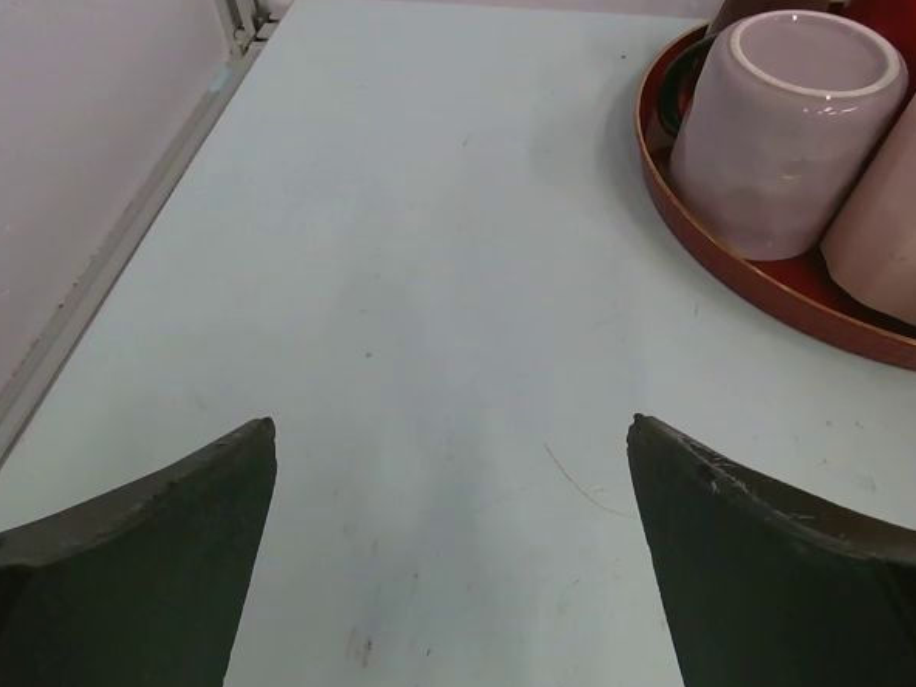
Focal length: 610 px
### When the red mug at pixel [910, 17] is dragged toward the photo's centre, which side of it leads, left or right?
left

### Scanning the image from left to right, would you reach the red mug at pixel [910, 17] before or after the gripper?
after

